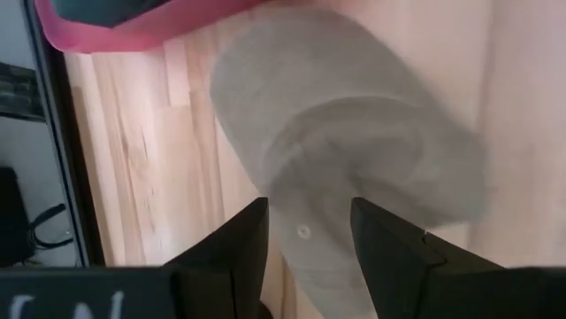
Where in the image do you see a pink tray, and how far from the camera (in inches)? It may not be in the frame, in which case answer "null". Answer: (133,32), 8.4 inches
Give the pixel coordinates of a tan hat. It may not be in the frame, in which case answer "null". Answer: (355,151)
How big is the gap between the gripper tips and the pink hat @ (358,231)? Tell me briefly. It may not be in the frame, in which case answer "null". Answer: null
